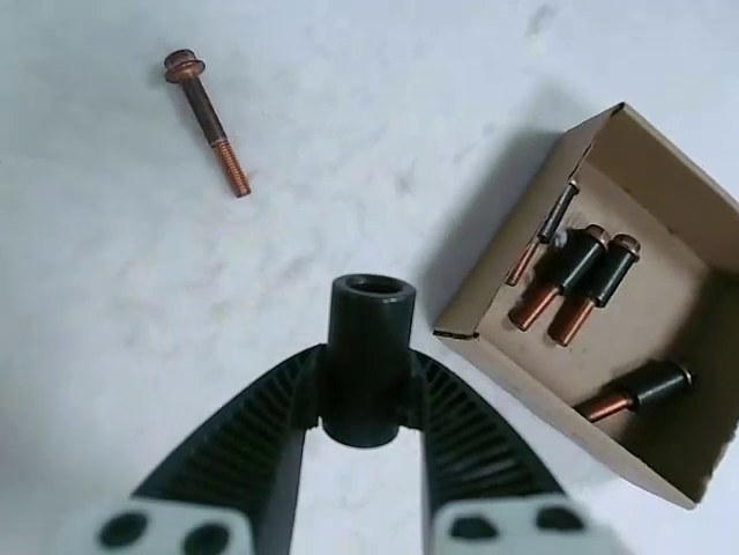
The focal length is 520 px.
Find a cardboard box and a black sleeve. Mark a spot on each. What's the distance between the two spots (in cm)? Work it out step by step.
Cardboard box: pixel (647, 152), depth ≈ 28.2 cm
Black sleeve: pixel (370, 347), depth ≈ 11.5 cm
Gap in the image plane ≈ 17.0 cm
Depth gap = 28.2 − 11.5 = 16.7 cm
Distance = √(gap in the image plane² + depth gap²) = √(17.0² + 16.7²) = 23.8 cm
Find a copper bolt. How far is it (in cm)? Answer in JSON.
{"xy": [207, 121], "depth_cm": 25.1}
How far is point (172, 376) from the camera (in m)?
0.252
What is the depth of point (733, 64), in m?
0.338
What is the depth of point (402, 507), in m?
0.273
